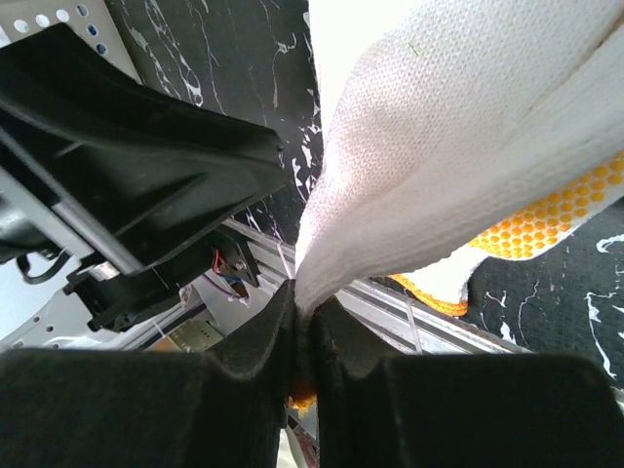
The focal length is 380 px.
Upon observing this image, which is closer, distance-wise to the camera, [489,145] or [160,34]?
[489,145]

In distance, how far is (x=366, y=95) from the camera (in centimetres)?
13.2

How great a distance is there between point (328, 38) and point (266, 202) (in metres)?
0.173

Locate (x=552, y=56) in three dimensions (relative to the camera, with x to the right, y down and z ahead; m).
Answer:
(0.054, -0.041, 0.085)

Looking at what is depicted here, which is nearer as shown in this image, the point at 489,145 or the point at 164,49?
the point at 489,145

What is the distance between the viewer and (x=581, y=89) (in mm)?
83

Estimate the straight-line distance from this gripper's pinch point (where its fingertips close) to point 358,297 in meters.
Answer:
0.139

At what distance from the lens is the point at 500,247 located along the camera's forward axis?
0.412 feet

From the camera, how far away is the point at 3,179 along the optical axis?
0.489ft

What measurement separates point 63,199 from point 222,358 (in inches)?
4.83

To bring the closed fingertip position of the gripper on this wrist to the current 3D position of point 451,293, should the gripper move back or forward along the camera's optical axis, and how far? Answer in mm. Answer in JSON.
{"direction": "forward", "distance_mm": 39}

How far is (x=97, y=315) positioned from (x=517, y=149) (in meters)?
0.403

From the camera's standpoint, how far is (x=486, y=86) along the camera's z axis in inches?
3.75

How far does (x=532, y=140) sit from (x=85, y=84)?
7.16 inches

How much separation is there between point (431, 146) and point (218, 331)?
80.9 centimetres

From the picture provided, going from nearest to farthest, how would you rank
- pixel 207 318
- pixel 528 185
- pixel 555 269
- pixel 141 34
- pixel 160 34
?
pixel 528 185, pixel 555 269, pixel 160 34, pixel 141 34, pixel 207 318

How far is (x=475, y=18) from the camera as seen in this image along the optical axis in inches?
3.81

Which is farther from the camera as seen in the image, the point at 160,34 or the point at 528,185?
the point at 160,34

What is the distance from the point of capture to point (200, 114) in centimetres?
19.4

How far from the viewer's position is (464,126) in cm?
10.0

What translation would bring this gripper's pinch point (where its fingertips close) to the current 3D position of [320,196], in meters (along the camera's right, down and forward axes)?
(0.005, -0.035, -0.008)

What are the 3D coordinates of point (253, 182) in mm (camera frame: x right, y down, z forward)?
(-27, -26, 179)

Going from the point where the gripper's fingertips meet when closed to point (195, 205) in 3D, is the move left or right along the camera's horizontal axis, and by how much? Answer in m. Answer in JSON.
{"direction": "left", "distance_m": 0.053}

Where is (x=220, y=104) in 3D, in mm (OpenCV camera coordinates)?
(-66, -96, 273)

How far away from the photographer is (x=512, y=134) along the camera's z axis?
0.302ft

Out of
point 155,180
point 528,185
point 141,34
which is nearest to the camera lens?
point 528,185

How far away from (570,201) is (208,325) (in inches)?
33.37
